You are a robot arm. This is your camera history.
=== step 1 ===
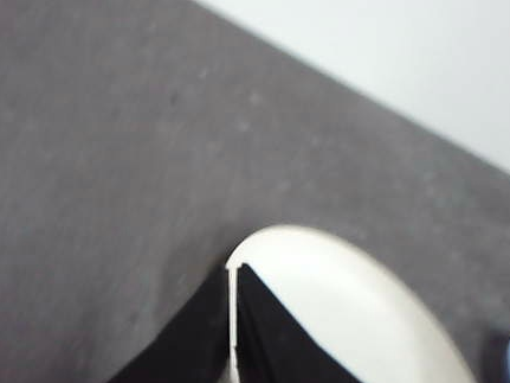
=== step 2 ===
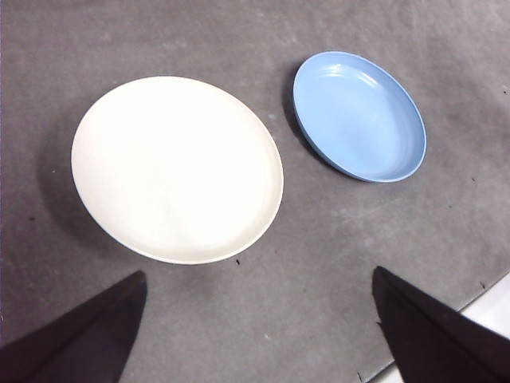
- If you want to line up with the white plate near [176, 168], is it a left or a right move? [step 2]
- The answer is left.
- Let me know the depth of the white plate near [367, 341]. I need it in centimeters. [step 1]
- About 38.2 centimeters from the camera.
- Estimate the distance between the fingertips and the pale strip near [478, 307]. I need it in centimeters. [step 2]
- It measures 42.7 centimeters.
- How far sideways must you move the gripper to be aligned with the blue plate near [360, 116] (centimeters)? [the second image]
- Roughly 13.6 centimeters right.
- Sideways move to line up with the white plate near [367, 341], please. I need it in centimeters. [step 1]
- Around 9.4 centimeters right.
